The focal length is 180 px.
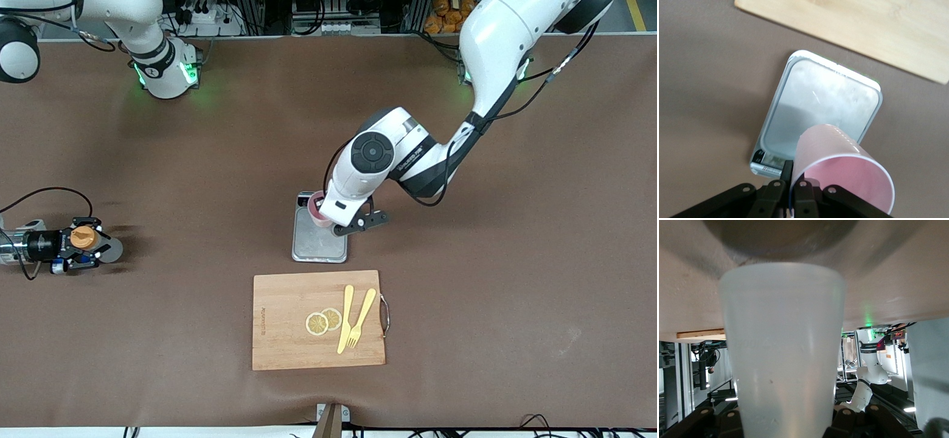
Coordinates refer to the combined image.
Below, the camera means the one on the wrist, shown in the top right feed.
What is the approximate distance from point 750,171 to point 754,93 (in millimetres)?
139

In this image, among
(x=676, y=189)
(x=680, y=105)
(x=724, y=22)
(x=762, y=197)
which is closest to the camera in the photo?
(x=762, y=197)

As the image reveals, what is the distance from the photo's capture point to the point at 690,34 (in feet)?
0.756

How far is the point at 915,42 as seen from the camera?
249mm

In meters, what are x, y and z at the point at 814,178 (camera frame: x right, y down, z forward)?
(0.010, 0.076, 0.199)

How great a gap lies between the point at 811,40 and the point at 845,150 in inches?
6.95

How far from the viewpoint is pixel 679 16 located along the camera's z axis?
0.223 metres

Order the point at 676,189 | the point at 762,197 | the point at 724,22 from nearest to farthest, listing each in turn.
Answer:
the point at 762,197, the point at 724,22, the point at 676,189

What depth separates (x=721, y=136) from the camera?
0.912 ft

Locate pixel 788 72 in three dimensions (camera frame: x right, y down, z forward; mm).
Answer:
(-22, -48, 223)

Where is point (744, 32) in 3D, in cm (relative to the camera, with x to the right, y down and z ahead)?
(-8.2, -10.6, 23.7)

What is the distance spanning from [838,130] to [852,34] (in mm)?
136

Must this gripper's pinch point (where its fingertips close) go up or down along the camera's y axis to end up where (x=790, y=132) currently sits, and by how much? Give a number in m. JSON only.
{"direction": "up", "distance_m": 0.031}

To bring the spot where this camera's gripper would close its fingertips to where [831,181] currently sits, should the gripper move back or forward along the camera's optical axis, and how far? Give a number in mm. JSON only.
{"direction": "forward", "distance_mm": 31}

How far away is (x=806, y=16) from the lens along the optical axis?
0.737ft

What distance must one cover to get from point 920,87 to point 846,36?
0.156 meters

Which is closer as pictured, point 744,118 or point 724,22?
point 724,22

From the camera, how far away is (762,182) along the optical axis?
312mm

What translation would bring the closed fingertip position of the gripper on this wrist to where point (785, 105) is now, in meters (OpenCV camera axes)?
(-0.016, -0.069, 0.071)

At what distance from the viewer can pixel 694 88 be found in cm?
25.2

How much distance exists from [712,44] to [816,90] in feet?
0.504

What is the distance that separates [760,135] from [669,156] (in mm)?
161

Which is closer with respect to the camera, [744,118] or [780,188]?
[780,188]

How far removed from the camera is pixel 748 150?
0.291 meters

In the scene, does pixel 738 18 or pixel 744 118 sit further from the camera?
pixel 744 118

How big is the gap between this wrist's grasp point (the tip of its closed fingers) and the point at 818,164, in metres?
0.058

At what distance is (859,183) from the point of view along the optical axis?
6.69 inches
